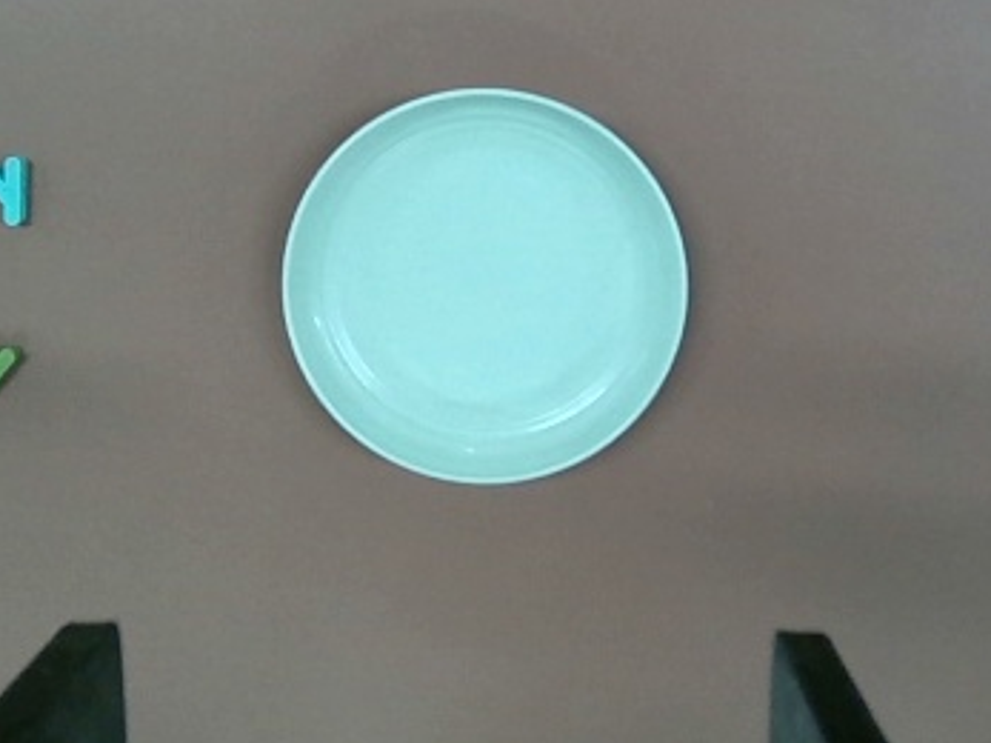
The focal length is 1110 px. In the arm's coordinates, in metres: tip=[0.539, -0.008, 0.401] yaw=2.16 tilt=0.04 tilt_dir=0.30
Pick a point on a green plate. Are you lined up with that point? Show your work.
Green plate: pixel (489, 284)
Where the gripper would land: (510, 247)
Error right in the picture ~ -0.010 m
Error up in the picture ~ -0.019 m
Picture right, in the arm's axes = (cos(yaw), sin(yaw)) = (cos(2.16), sin(2.16)) = (-0.556, 0.831)
Picture up, in the arm's axes = (-sin(yaw), cos(yaw)) = (-0.831, -0.556)
Move = error right * picture right + error up * picture up = -0.010 * (-0.556, 0.831) + (-0.019) * (-0.831, -0.556) = (0.021, 0.002) m
Goal = tip + move = (0.539, -0.008) + (0.021, 0.002) = (0.560, -0.006) m
Distance to move = sqrt(0.021**2 + 0.002**2) = 0.021 m
Lined up (within 0.02 m)? 0.021 >= 0.02, so no
